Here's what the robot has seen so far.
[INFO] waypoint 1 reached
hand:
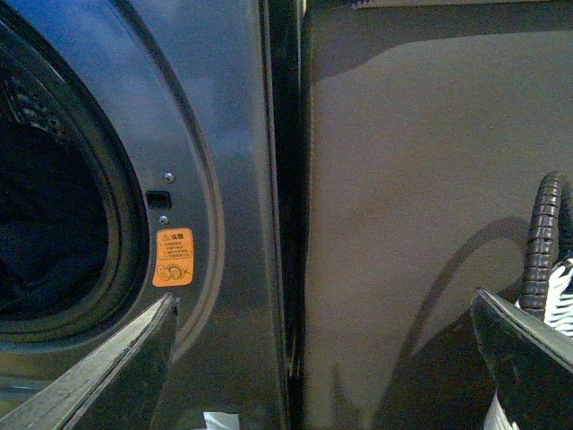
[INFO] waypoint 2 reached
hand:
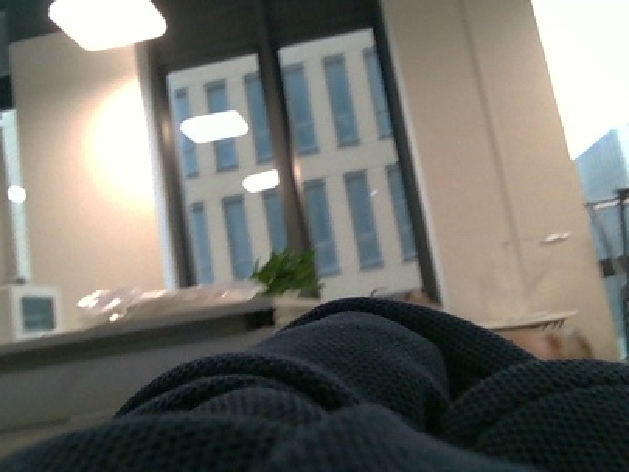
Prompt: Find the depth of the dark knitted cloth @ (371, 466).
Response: roughly 59 mm

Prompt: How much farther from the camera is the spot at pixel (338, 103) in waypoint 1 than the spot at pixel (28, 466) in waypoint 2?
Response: 183 mm

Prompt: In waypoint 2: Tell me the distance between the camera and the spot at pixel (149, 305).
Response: roughly 752 mm

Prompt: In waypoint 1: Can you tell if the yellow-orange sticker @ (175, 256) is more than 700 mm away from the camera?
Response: no

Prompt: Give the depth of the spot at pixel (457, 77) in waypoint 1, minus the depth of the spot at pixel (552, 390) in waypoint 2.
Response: 156 mm

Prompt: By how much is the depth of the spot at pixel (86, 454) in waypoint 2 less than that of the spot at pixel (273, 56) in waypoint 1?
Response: 176 mm

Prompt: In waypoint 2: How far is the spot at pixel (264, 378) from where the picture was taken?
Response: roughly 75 mm

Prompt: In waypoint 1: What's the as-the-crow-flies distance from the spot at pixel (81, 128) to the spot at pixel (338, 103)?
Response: roughly 186 mm

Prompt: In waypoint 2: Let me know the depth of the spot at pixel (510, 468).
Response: roughly 67 mm

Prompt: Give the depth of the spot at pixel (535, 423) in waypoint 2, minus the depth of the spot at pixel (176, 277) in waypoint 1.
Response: -244 mm

